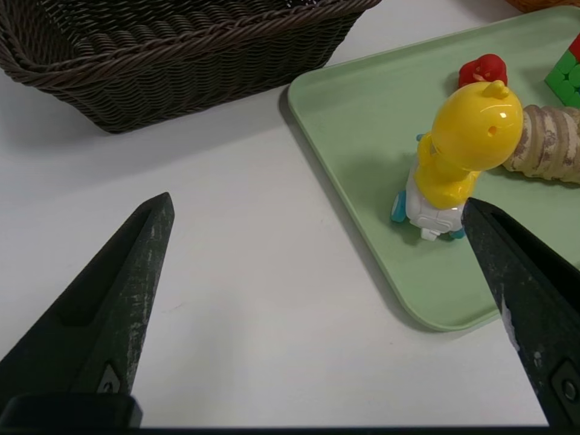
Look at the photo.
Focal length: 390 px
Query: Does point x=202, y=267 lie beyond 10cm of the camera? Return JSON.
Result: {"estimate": true}
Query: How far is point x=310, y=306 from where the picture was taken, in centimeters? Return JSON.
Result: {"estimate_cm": 27.9}
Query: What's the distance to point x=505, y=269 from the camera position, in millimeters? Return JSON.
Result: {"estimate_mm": 99}
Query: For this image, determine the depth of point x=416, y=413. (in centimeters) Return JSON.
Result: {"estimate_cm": 24.7}
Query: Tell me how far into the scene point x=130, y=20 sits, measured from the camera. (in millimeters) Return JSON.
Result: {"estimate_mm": 401}
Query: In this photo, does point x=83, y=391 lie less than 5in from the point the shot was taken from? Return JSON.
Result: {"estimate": true}
